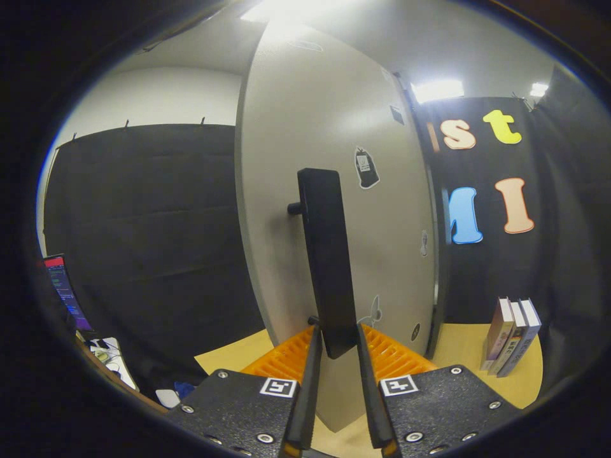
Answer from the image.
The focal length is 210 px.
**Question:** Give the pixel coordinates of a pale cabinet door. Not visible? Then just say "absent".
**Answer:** (317,140)

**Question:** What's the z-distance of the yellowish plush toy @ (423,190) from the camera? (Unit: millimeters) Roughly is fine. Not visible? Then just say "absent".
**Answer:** absent

